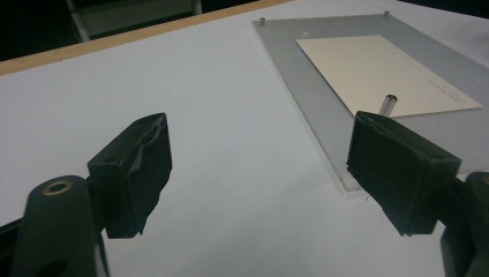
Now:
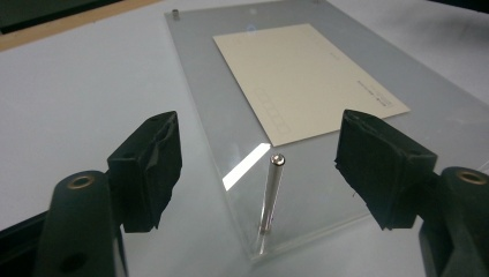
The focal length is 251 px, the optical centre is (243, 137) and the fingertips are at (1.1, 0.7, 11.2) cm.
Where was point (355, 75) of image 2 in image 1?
[427, 76]
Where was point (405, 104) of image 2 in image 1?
[476, 101]
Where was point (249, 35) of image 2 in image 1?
[327, 40]
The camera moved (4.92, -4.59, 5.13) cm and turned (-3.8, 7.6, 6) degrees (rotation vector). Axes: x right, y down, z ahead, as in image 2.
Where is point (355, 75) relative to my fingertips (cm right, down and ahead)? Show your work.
Match in image 1: (427, 76)
Lens distortion: small
Without the rotation = (427, 76) rotated by (3.8, -7.6, -6) degrees = (376, 48)
Disparity in y = 48 - 75 = -27 px
Pixels from centre = 48 - 137 = -89 px
Depth = (focal length * move down - pixels from centre * move ahead) / disparity = (251 * (-4.59) - (-89) * 5.13) / (-27) = (-1152.09 - (-456.57)) / (-27) = -695.52 / (-27) = 25.8 cm
Right of the camera = (x - centre x) * depth / focal length = (355 - 243) * 25.8 / 251 = 11.5 cm
Down from the camera = (y - centre y) * depth / focal length = (75 - 137) * 25.8 / 251 = -6.4 cm
Offset = (right, down, depth) - fingertips = (11.5, -6.4, 25.8) - (1.1, 0.7, 11.2) = (10.4, -7.1, 14.6) cm
Is that point where the fingertips would close? no
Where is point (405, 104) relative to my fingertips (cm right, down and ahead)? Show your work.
Match in image 1: (476, 101)
Lens distortion: small
Without the rotation = (476, 101) rotated by (3.8, -7.6, -6) degrees = (418, 68)
Disparity in y = 68 - 104 = -36 px
Pixels from centre = 68 - 137 = -69 px
Depth = (focal length * move down - pixels from centre * move ahead) / disparity = (251 * (-4.59) - (-69) * 5.13) / (-36) = (-1152.09 - (-353.97)) / (-36) = -798.12 / (-36) = 22.2 cm
Right of the camera ≈ 14.5 cm
Down from the camera ≈ -3.0 cm
Offset = (right, down, depth) - fingertips = (14.5, -3.0, 22.2) - (1.1, 0.7, 11.2) = (13.4, -3.7, 11.0) cm
Is that point where the fingertips would close? no
